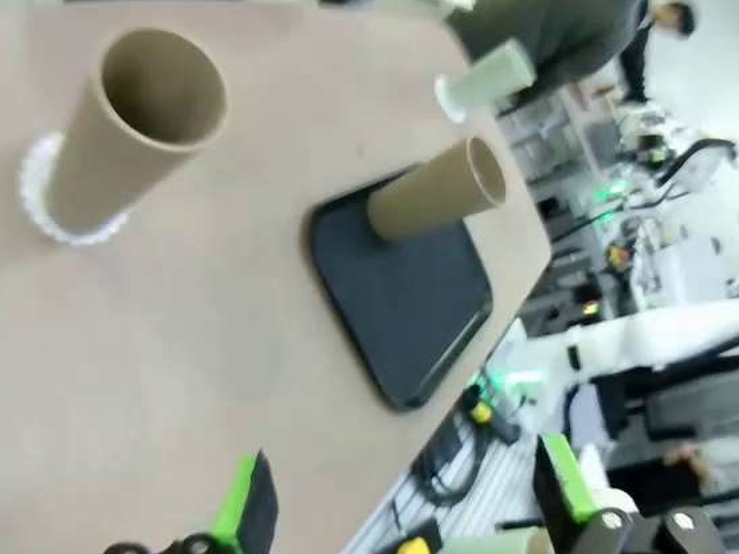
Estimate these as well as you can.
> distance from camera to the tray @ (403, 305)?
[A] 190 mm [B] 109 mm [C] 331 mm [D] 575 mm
D
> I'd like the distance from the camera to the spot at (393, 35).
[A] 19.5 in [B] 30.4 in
B
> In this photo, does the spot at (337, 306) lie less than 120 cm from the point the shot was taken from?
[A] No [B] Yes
B
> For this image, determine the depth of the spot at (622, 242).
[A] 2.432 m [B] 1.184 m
A
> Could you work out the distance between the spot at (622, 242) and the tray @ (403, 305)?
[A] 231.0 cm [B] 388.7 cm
A
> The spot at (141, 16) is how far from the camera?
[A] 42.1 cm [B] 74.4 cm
A
